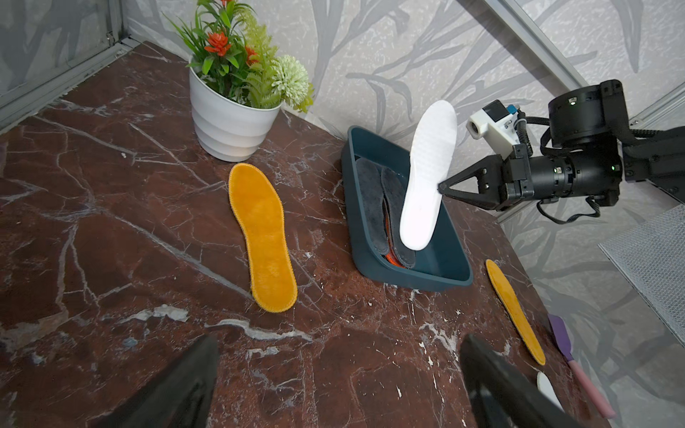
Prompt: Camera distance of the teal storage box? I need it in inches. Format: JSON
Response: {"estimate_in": 20}

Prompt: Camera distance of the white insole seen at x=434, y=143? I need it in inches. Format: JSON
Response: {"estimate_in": 14}

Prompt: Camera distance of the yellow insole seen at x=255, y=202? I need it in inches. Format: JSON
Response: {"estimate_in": 15}

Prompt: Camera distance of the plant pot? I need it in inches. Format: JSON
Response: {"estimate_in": 13}

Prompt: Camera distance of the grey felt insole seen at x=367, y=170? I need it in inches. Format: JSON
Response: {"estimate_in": 21}

